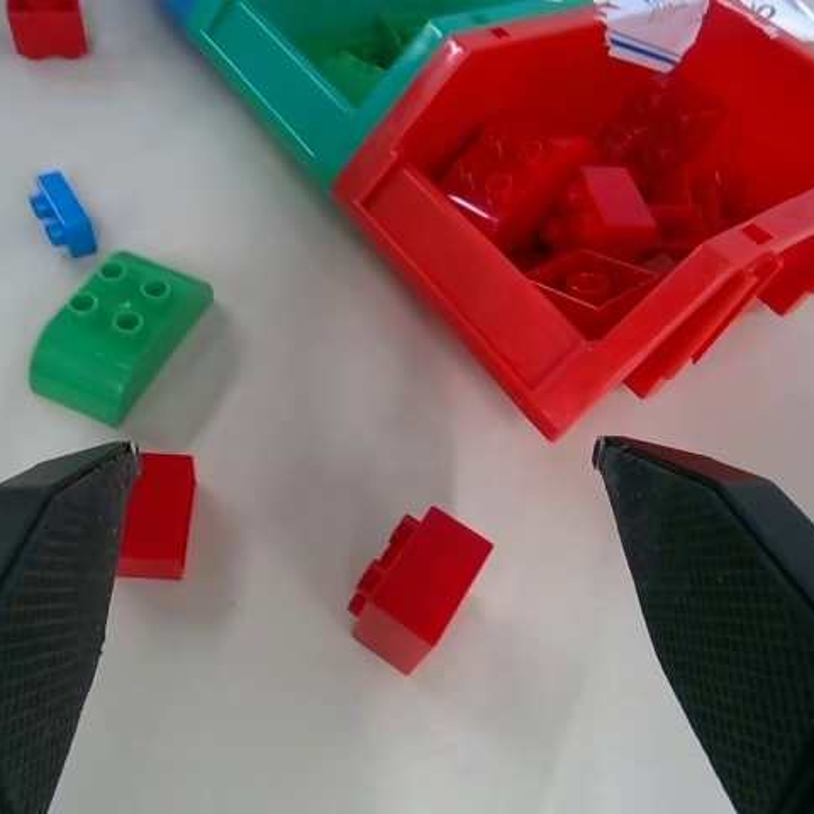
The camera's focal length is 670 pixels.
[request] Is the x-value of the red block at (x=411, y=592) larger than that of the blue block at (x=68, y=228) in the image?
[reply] Yes.
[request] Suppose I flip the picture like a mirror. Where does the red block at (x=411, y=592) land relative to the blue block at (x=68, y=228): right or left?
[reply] Left.
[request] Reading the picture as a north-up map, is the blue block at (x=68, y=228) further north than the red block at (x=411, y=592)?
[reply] Yes.
